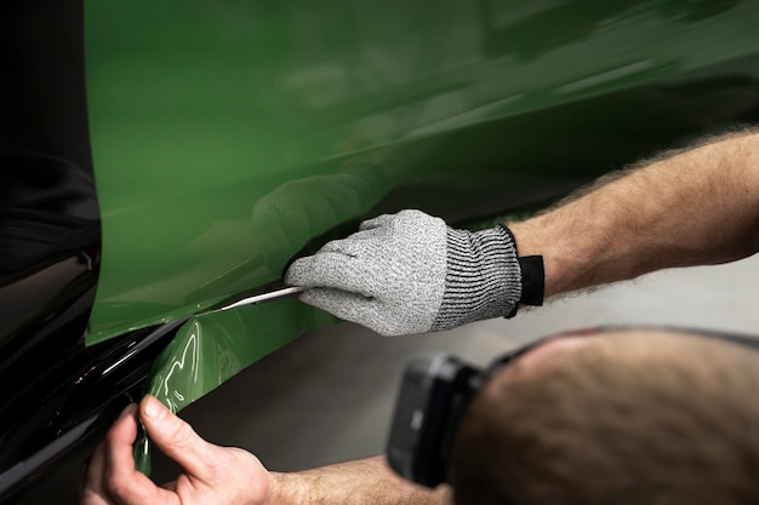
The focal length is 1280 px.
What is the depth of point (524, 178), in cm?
108.4
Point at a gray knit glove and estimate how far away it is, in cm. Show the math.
Position in the image: (414, 274)
Edge pixels: (285, 276), (520, 274)
Apparent size = √((520 - 285)² + (276 - 274)²) = 235 px
True size ≈ 17.5 cm
Distance from the camera = focal length · true size / apparent size = 1280 · 17.5 / 235 = 95.3 cm
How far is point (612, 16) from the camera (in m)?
1.02
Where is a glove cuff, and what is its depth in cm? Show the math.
Position in the image: (479, 277)
Edge pixels: (460, 325), (498, 227)
Apparent size = √((498 - 460)² + (325 - 227)²) = 105 px
True size ≈ 8.2 cm
Distance from the camera = focal length · true size / apparent size = 1280 · 8.2 / 105 = 100.0 cm
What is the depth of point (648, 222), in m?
1.06
